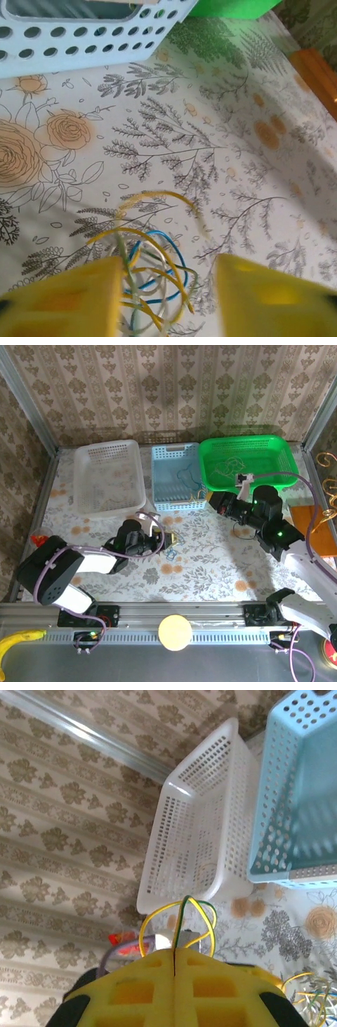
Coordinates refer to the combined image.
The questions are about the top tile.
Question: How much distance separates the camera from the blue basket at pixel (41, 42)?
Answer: The depth is 5.8 inches.

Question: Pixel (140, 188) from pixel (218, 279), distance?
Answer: Roughly 3.9 inches.

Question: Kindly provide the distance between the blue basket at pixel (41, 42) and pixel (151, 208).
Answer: Straight line: 4.5 inches.

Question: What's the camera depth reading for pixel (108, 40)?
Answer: Somewhere near 7.2 inches.

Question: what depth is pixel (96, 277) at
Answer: Approximately 2.9 inches.

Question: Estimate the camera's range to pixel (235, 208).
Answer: Looks like 8.7 inches.

